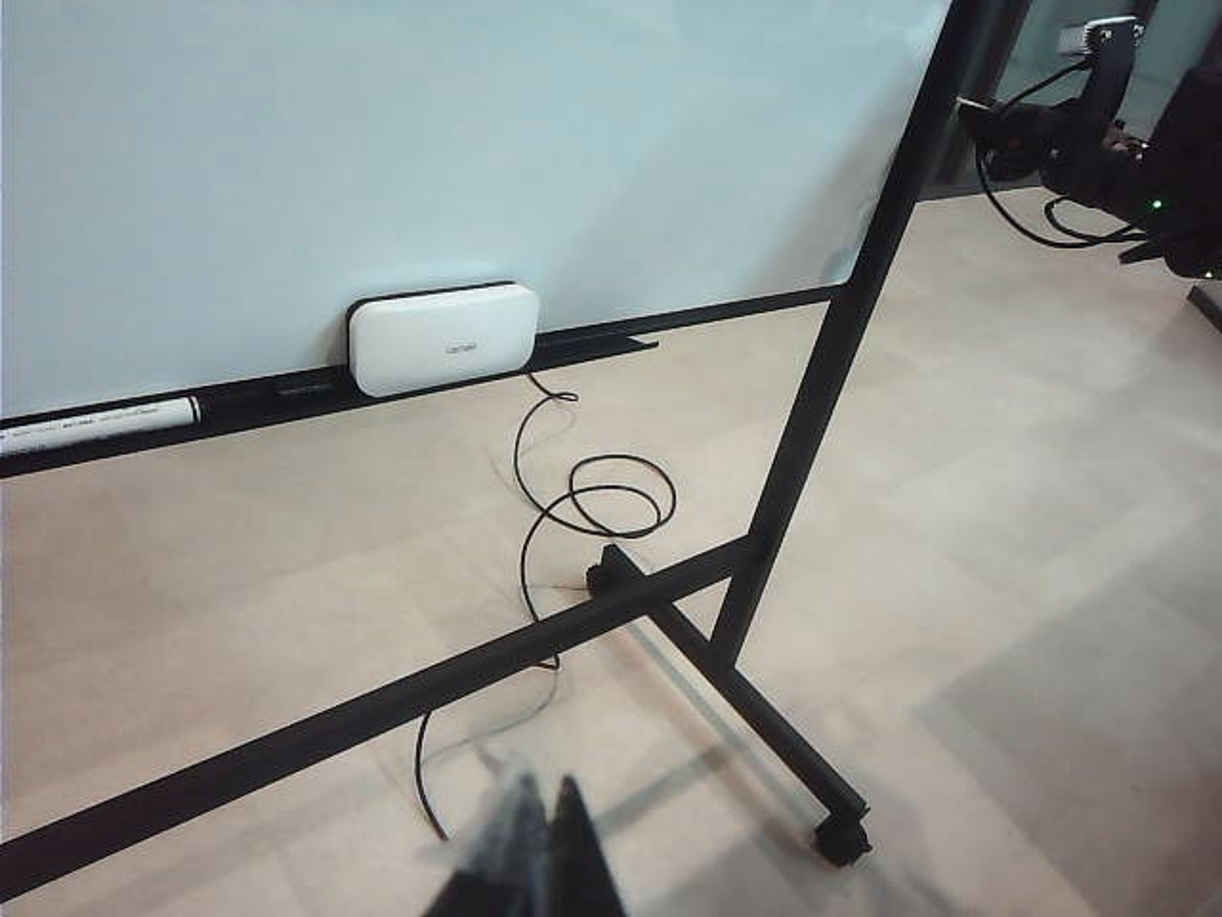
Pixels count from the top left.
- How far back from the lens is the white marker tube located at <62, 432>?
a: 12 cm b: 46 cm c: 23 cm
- b
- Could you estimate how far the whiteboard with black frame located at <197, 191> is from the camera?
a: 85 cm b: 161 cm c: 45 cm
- c
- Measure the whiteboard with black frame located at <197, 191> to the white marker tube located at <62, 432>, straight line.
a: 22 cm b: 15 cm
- b
